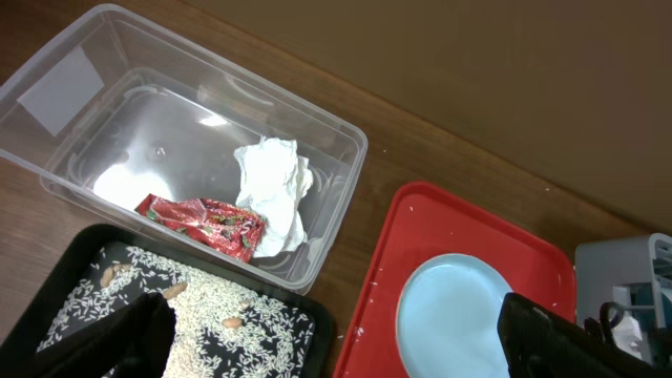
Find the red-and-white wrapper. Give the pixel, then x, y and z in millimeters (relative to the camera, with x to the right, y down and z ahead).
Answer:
(205, 223), at (-145, 37, 377)

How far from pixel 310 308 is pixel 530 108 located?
1.268 feet

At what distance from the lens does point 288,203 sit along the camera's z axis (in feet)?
1.29

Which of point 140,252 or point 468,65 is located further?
point 468,65

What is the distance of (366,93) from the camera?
531 millimetres

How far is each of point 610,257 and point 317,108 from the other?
0.46m

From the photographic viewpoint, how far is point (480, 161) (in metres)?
0.54

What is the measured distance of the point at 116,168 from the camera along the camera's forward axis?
1.293 feet

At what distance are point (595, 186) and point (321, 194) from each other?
1.456ft

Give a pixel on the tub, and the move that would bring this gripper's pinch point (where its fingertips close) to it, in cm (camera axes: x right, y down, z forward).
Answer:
[347,142], offset (1.4, -8.9, 30.3)

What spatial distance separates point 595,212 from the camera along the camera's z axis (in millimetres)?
568

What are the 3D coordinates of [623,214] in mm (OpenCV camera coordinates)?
(488, 42, 573)

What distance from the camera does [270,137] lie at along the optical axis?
1.480 feet

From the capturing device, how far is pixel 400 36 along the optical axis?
1.412ft

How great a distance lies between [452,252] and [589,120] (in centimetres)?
24.8

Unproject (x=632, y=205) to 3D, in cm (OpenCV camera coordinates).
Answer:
(48.2, 2.5, 54.8)

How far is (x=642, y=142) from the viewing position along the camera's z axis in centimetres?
44.3

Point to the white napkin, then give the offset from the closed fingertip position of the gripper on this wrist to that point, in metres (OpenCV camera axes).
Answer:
(273,184), offset (-0.070, -0.040, 0.294)

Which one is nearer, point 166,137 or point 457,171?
point 166,137

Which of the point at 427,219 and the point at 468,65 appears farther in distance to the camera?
the point at 427,219
